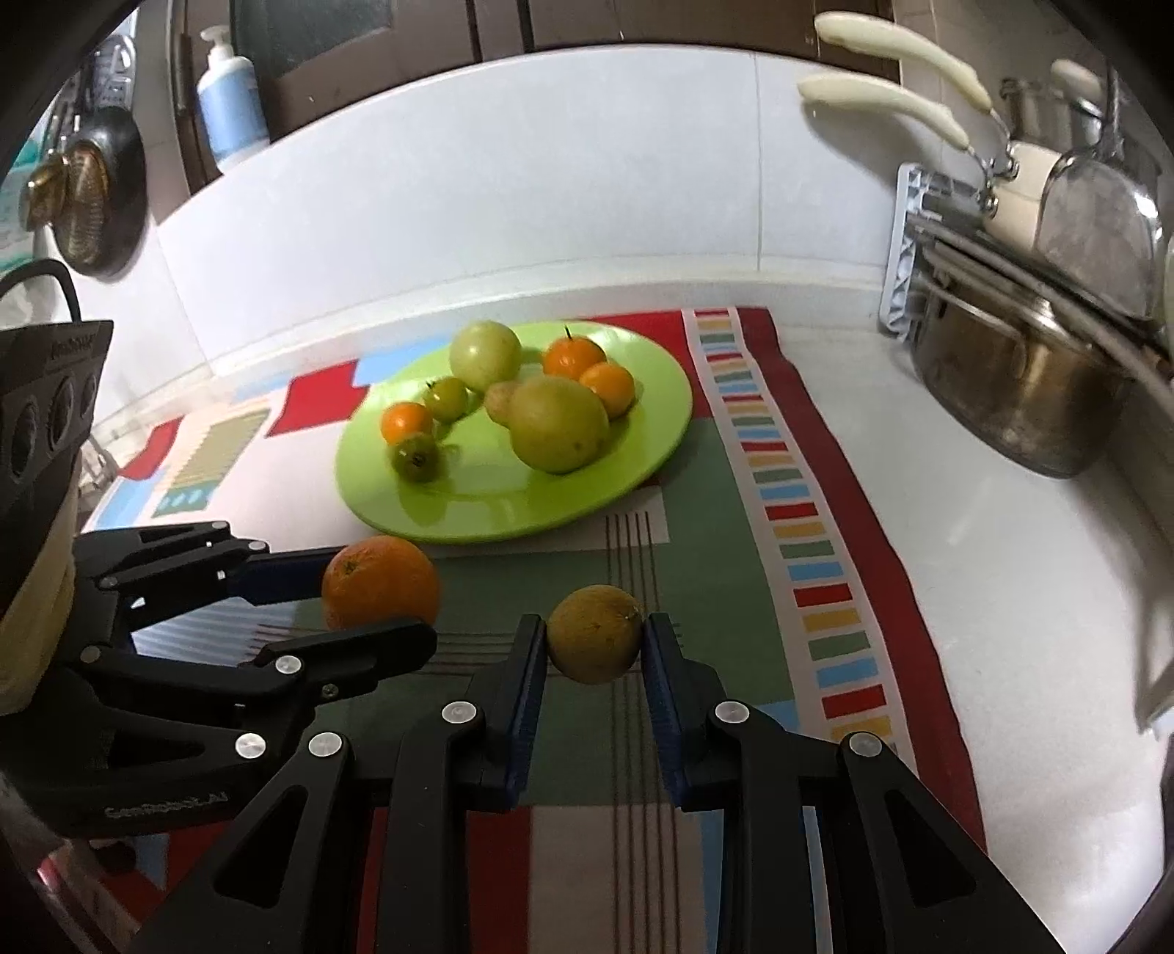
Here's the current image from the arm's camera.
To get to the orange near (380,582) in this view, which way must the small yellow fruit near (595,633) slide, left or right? left
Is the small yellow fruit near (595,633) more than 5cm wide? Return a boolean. false
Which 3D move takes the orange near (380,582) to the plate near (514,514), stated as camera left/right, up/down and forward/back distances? 2.7cm to the right, then 1.8cm up, then 8.0cm forward
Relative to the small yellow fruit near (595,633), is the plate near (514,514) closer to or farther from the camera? farther
